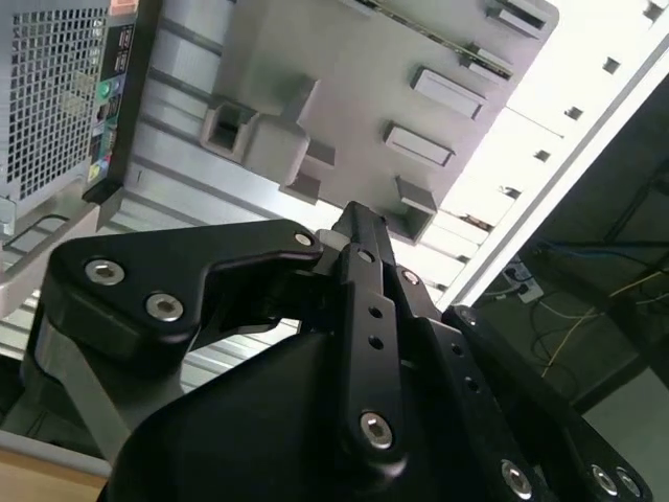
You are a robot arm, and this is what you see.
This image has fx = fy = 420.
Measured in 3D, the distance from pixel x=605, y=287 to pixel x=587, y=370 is 42.3 centimetres.
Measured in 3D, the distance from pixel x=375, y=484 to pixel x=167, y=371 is 4.1 centimetres.
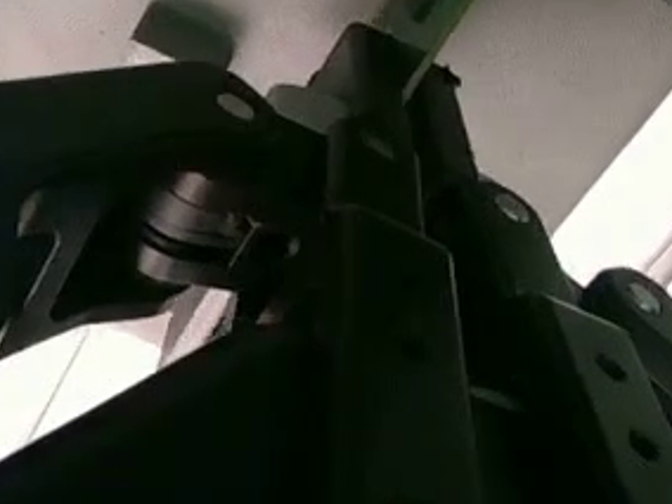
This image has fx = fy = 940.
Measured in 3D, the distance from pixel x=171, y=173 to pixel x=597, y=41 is 8.8 centimetres.
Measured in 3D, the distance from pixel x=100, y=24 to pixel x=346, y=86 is 5.1 centimetres.
